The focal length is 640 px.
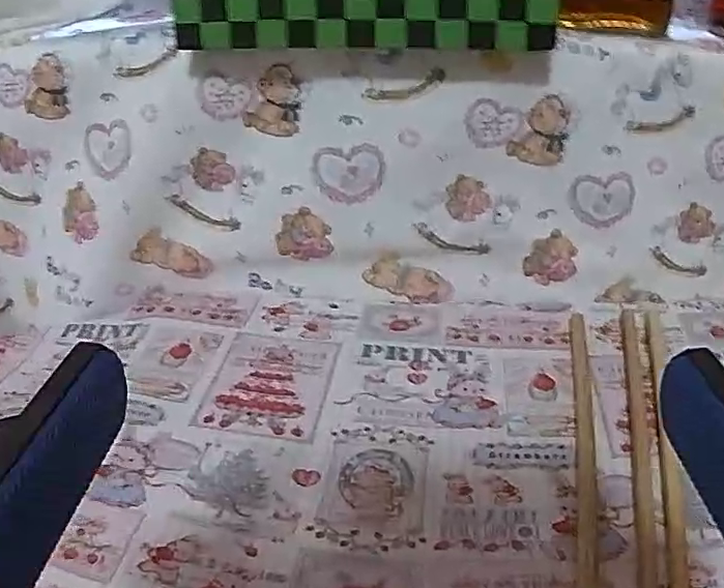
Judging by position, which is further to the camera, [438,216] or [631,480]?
[438,216]

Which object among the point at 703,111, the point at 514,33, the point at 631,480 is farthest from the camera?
the point at 703,111

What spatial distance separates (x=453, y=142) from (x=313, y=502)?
179 mm

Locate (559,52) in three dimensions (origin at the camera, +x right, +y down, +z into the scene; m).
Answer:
(0.094, -0.112, 0.274)

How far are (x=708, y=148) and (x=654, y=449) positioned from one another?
6.33 inches

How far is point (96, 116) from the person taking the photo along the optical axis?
31.0 cm

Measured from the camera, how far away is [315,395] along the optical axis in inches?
11.19

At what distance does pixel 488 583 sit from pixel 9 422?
0.536 ft

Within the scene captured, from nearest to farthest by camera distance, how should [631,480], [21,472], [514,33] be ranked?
[21,472]
[631,480]
[514,33]

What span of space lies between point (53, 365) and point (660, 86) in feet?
1.146

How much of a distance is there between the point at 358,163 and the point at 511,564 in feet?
0.651

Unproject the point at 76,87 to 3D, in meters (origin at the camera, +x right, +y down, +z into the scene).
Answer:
(-0.154, -0.104, 0.302)

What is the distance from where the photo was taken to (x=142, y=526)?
21.4 centimetres

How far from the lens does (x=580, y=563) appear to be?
7.81 inches

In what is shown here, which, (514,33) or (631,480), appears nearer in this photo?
(631,480)

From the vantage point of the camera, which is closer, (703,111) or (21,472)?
(21,472)

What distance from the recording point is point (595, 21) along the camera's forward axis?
0.965ft

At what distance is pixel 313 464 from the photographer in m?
0.248

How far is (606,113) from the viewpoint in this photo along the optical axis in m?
0.288

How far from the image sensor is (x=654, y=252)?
32.8 centimetres

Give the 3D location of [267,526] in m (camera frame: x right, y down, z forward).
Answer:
(-0.034, 0.085, 0.219)

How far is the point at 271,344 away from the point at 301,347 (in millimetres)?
16

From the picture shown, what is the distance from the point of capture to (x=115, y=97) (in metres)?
0.303
